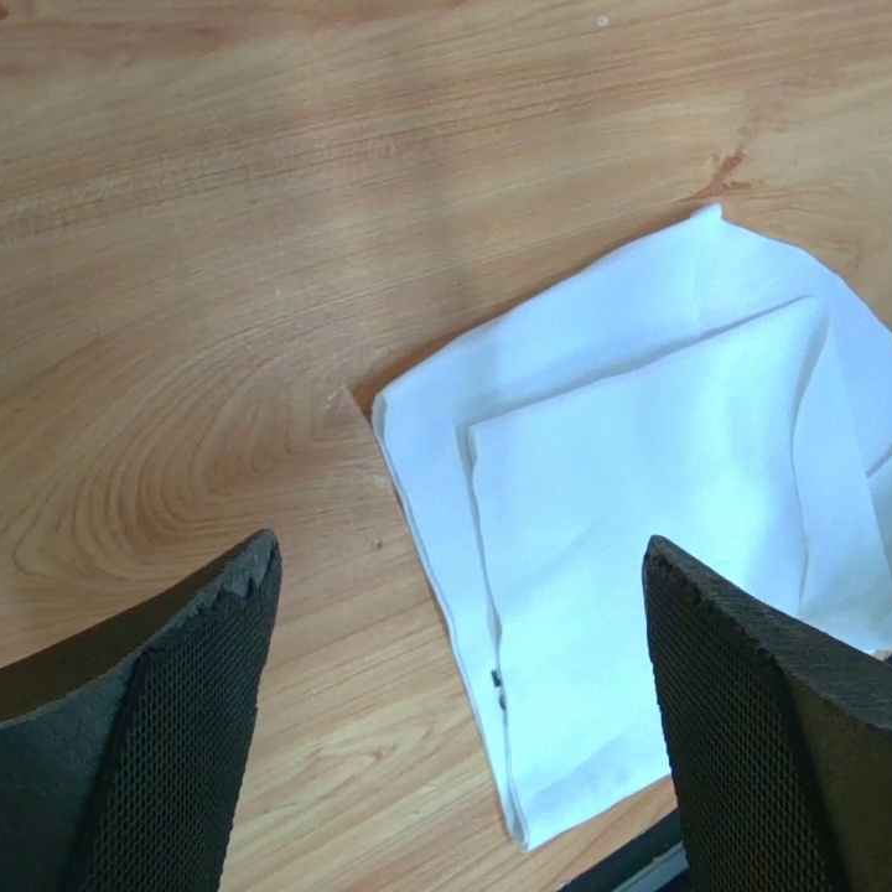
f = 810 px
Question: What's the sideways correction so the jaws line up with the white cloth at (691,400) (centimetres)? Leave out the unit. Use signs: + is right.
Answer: 7.1

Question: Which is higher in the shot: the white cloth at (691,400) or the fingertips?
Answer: the white cloth at (691,400)

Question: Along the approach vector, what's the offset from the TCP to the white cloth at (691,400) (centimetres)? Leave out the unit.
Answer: 9.3

